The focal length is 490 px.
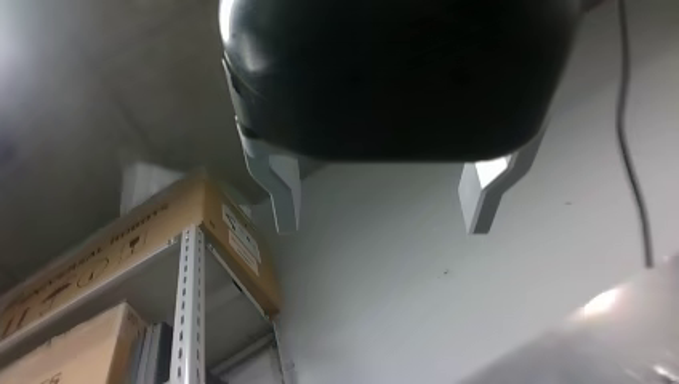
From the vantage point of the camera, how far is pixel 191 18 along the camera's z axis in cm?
190.7

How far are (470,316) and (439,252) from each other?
27.6 cm

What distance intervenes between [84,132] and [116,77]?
0.266 metres

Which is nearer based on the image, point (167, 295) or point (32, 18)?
point (167, 295)

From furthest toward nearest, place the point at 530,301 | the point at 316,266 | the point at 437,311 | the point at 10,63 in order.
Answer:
the point at 10,63
the point at 316,266
the point at 437,311
the point at 530,301

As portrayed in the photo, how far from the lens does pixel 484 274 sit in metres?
1.275

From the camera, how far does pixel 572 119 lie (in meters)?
1.655

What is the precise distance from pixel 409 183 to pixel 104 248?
3.496ft

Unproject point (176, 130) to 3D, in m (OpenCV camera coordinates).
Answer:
(-0.716, -0.328, 2.079)

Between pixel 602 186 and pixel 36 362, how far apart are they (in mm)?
1508

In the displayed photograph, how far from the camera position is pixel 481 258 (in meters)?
1.328

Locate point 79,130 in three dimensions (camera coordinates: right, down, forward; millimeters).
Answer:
(-1078, -312, 1982)

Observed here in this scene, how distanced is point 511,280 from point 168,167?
154.4 centimetres

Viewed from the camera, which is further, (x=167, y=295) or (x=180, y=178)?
(x=180, y=178)

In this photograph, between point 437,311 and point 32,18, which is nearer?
point 437,311

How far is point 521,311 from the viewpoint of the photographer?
1.129 meters

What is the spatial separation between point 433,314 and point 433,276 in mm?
141

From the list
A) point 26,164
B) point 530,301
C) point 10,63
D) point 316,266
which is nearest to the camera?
point 530,301

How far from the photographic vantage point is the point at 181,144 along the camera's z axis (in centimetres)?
211.0

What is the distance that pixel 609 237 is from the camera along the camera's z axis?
46.38 inches

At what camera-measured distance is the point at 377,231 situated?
1672 millimetres

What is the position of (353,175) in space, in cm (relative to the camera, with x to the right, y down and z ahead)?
(3.5, -14.0, 212.3)

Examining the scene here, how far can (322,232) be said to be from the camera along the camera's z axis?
183.6 centimetres
